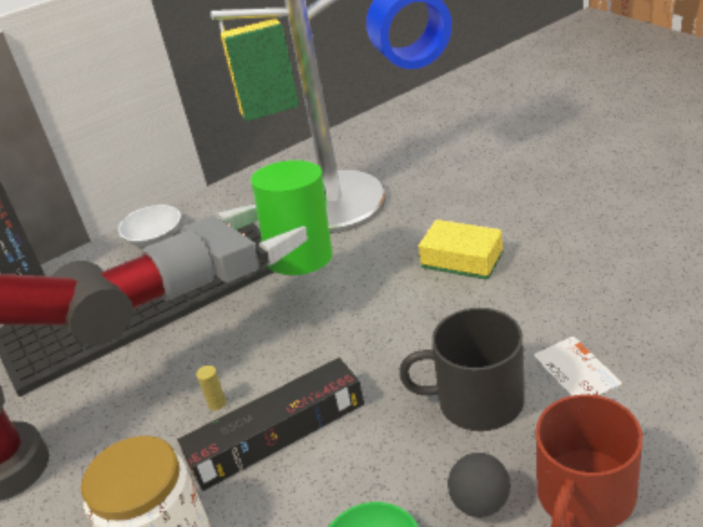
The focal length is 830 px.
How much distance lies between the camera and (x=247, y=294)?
41.85 inches

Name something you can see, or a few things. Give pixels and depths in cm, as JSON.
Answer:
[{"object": "mug", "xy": [587, 448], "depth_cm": 77.9}, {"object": "sponge", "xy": [461, 249], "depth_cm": 100.9}, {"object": "box", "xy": [270, 422], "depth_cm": 83.0}]

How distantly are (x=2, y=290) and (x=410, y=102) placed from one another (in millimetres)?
825

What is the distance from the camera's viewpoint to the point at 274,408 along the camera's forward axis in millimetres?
844

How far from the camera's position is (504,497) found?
723mm

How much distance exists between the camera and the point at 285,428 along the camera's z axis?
0.837 m

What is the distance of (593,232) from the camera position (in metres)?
1.056

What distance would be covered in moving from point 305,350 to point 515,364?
273 mm

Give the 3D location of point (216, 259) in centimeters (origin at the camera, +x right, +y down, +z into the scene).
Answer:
(-14.1, -0.4, 88.3)

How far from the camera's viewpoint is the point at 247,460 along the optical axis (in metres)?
0.833

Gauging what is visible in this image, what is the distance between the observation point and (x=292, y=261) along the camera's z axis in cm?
95.3

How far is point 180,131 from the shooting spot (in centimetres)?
240.0

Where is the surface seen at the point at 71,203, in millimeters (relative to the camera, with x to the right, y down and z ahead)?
(-740, -159, 2259)
